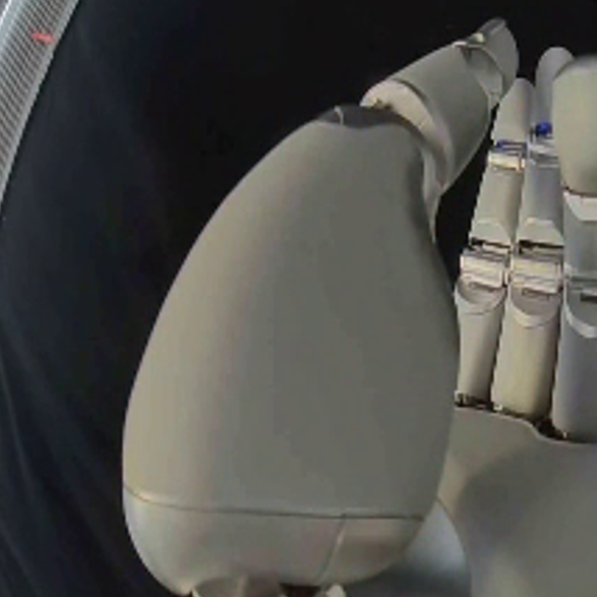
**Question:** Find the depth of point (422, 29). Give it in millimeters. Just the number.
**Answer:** 608

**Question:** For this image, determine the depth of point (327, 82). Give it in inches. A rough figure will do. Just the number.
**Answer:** 27

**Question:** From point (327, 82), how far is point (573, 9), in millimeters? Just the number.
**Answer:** 500

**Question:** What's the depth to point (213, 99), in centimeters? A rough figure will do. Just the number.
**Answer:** 80

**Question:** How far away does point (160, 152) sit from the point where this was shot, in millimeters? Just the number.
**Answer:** 855

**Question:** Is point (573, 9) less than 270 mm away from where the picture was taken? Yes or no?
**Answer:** No

